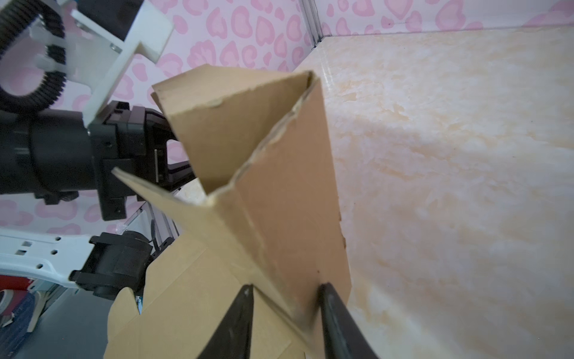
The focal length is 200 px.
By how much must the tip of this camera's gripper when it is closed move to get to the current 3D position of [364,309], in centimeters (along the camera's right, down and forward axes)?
(9.9, 9.8, 15.3)

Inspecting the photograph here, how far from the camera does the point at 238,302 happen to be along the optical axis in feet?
0.259

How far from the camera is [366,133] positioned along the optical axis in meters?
0.388

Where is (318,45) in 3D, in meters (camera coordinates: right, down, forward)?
(0.110, -0.420, 0.669)

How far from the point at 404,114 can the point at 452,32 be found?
0.759 ft

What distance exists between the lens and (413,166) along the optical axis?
1.029ft

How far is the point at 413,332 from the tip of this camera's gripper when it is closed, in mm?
215

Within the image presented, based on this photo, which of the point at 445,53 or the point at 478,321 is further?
the point at 445,53

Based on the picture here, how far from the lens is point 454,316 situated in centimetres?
21.2

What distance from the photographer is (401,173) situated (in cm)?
31.7

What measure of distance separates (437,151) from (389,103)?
142 mm

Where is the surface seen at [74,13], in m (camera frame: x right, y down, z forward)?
(-0.126, -0.093, 0.120)

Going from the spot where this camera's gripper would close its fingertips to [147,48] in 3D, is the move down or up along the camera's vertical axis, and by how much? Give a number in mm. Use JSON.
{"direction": "up", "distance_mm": 137}

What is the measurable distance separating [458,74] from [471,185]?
0.223 metres

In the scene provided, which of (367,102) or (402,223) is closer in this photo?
(402,223)

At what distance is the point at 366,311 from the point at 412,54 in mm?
497

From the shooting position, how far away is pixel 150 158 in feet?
0.516

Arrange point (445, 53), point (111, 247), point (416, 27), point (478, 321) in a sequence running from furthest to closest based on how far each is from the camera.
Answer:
point (416, 27) → point (445, 53) → point (111, 247) → point (478, 321)

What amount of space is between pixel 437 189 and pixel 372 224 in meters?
0.100

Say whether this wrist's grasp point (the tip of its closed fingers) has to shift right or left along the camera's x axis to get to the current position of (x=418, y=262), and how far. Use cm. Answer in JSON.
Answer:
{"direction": "right", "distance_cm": 16.5}

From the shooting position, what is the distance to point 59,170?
0.134 meters

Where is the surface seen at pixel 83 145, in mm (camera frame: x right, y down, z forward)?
(-139, -23, 138)

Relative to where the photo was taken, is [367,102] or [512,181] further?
[367,102]

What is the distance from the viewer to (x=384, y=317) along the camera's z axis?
0.235 m

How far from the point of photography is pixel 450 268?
23.3 centimetres

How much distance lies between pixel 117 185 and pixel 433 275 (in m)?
0.321

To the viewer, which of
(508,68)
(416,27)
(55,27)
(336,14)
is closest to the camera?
(55,27)
